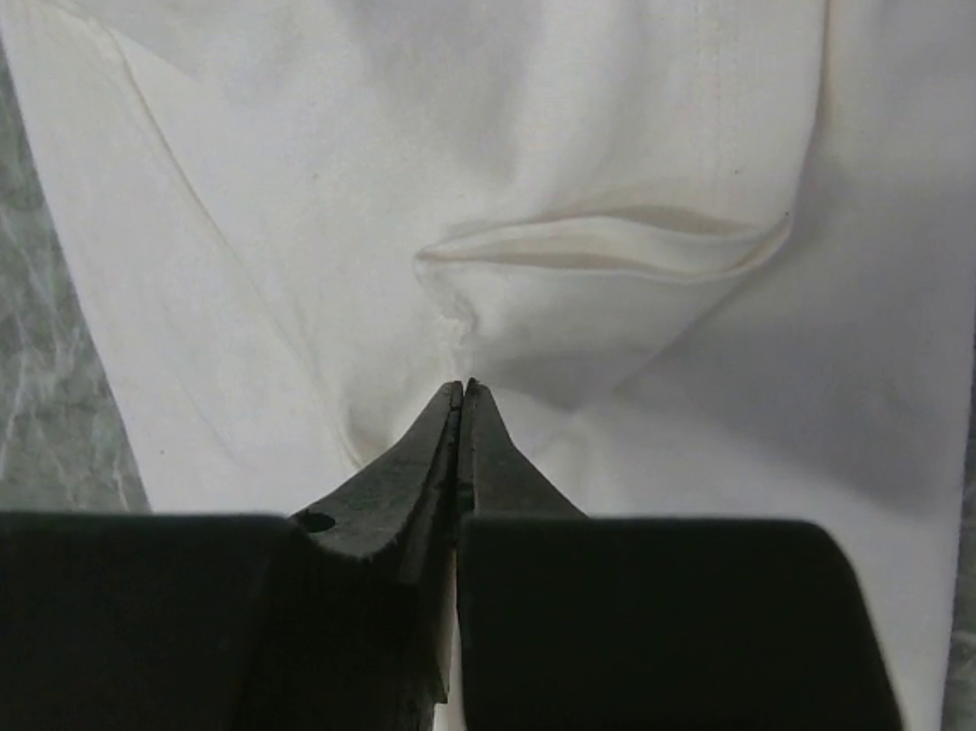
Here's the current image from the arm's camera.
Check: the white cloth at <366, 157> lies to the left of the end effector? Reply YES or NO.
YES

How far ahead of your fingertips is the white cloth at <366, 157>, counting only the way the gripper faces, in cm?
4.2

